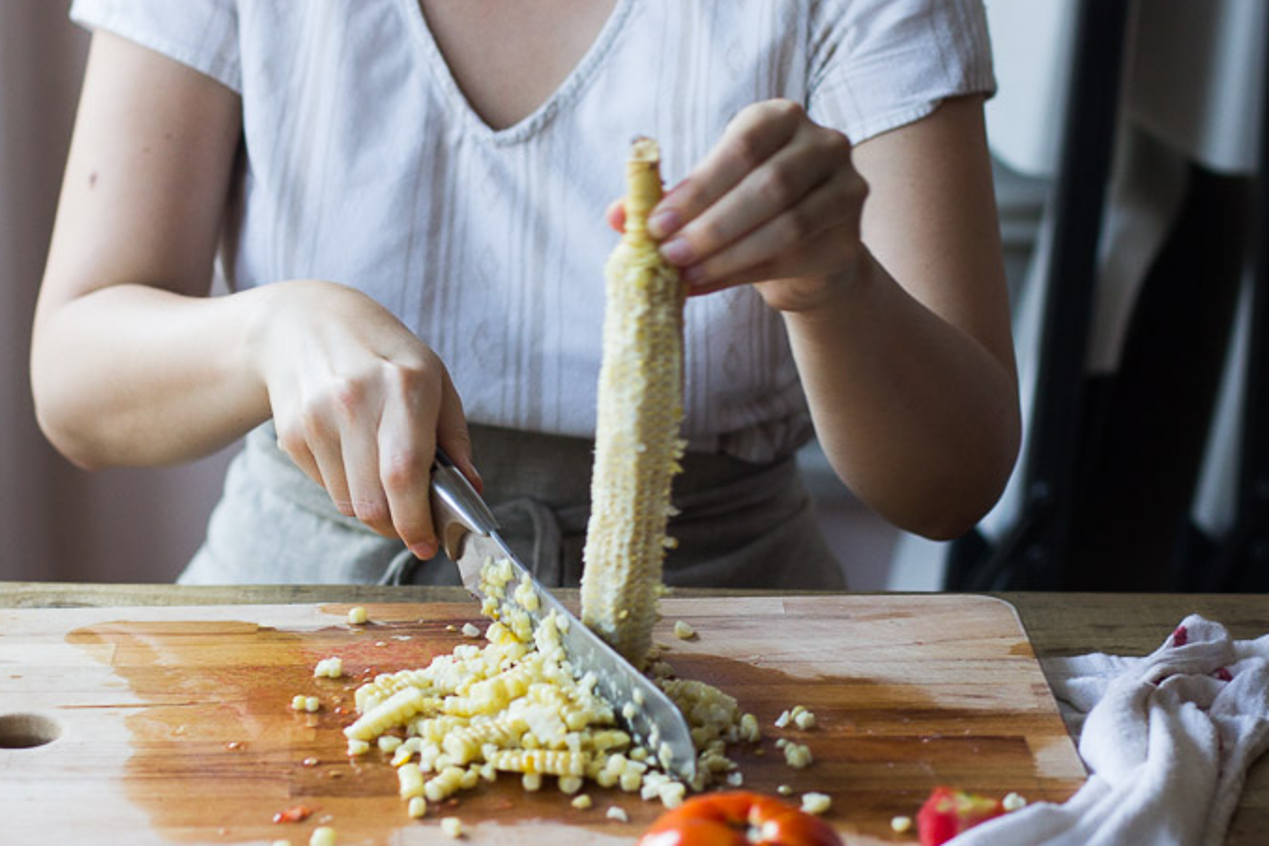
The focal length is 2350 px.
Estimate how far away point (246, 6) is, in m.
1.192
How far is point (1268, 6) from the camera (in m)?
1.602
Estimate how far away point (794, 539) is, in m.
1.266
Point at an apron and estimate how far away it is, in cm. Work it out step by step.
Position in the image: (528, 513)
Opposite edges: (214, 519), (815, 525)
Apparent size = √((815 − 214)² + (525 − 519)²) = 601 px
Physical size ≈ 31.6 cm
Distance from the camera = focal length × physical size / apparent size = 2350 × 31.6 / 601 = 123.6 cm
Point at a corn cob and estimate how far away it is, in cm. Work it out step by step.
Position in the image: (633, 425)
Opposite edges: (622, 654), (652, 141)
Apparent size = √((652 − 622)² + (654 − 141)²) = 514 px
Physical size ≈ 21.0 cm
Distance from the camera = focal length × physical size / apparent size = 2350 × 21.0 / 514 = 96.0 cm
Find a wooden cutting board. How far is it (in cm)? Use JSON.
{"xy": [253, 755], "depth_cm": 96.3}
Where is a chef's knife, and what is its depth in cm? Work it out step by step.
Position in the image: (579, 639)
Opposite edges: (433, 466), (695, 781)
Apparent size = √((695 − 433)² + (781 − 466)²) = 410 px
Physical size ≈ 17.0 cm
Distance from the camera = focal length × physical size / apparent size = 2350 × 17.0 / 410 = 97.4 cm
